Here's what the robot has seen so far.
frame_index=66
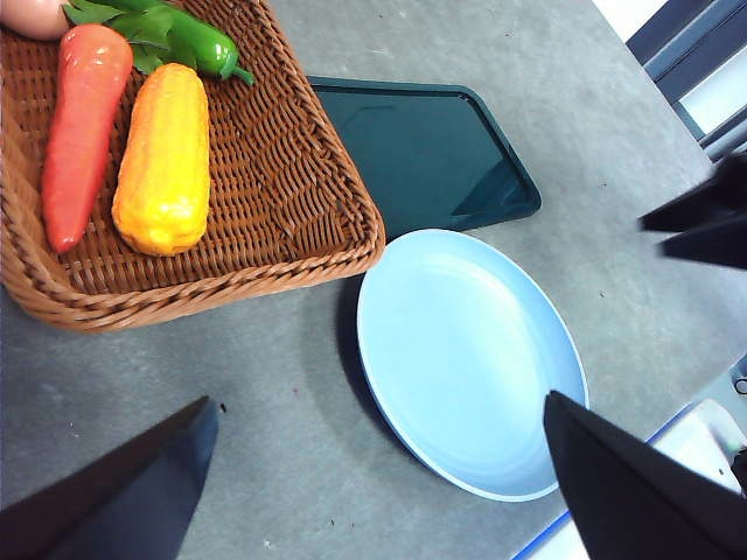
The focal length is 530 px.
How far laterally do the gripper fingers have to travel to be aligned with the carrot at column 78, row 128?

Left 16.1 centimetres.

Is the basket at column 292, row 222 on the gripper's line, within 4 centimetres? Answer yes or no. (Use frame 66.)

No.

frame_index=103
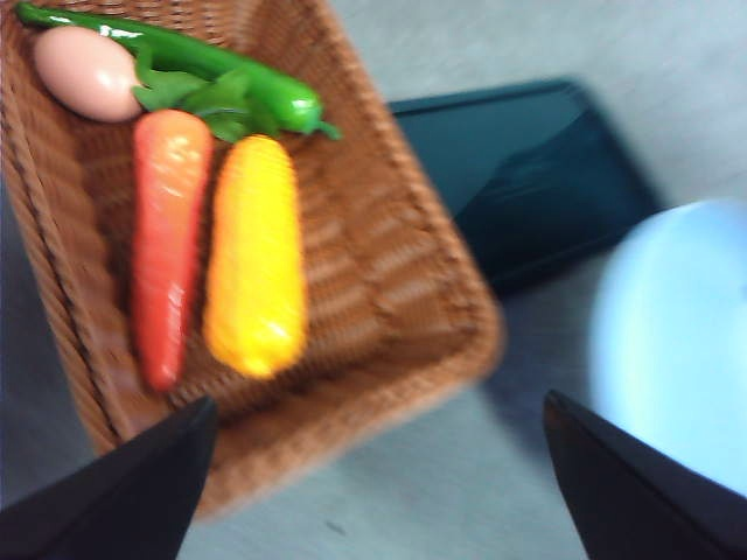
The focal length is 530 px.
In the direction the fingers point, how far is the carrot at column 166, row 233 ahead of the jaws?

~15.1 centimetres.

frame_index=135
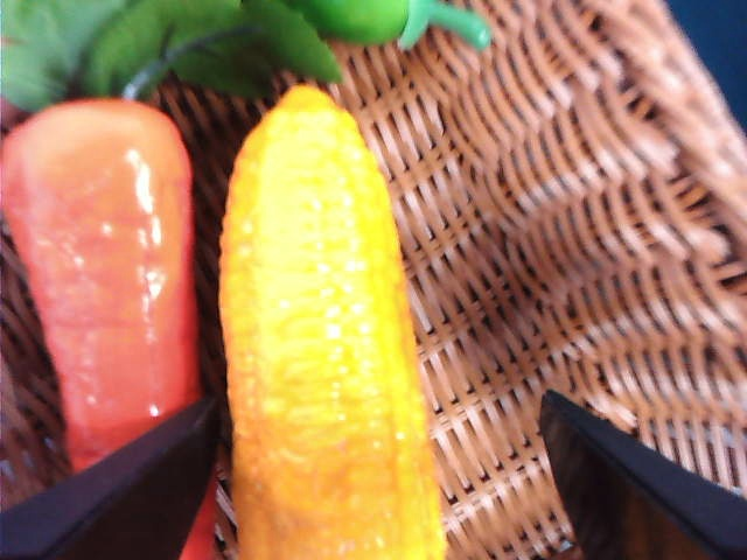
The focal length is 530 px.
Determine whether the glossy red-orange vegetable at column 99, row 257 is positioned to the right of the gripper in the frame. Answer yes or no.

No.

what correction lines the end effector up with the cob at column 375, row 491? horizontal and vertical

Left 0.2 centimetres and down 0.8 centimetres.

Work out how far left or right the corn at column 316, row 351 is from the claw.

Left 1.5 centimetres.

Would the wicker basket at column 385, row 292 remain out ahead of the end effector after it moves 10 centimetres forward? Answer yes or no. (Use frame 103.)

Yes.

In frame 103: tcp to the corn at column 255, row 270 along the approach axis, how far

~13.8 centimetres.

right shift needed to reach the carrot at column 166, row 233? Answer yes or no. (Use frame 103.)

No.

